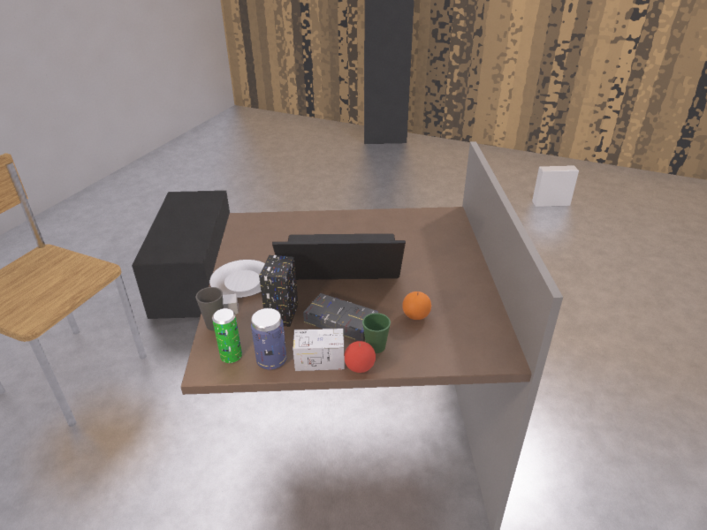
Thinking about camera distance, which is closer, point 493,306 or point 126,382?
point 493,306

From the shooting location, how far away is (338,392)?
2166mm

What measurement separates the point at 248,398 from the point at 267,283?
930mm

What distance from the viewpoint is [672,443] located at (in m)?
1.960

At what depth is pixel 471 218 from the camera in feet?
6.021

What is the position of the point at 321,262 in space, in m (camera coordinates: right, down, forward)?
(-0.088, -0.006, 1.511)

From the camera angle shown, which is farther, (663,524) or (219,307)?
(663,524)

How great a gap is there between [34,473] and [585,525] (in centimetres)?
182.5

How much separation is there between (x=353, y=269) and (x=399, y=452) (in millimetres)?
770

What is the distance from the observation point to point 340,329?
1.320 m

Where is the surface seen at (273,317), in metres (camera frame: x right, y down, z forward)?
(-0.183, 0.120, 1.262)

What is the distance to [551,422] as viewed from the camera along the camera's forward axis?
204.0 cm

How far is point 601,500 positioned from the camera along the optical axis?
5.862ft

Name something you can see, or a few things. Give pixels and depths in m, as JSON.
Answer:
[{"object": "can", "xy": [227, 336], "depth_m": 1.280}, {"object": "plate", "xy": [238, 277], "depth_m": 1.611}, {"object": "jar", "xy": [269, 338], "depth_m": 1.253}, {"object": "box", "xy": [338, 315], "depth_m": 1.419}]

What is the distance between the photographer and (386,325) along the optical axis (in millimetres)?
1352

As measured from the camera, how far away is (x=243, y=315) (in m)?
1.478

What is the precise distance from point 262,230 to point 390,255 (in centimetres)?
54.5

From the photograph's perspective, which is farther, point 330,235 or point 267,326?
point 330,235
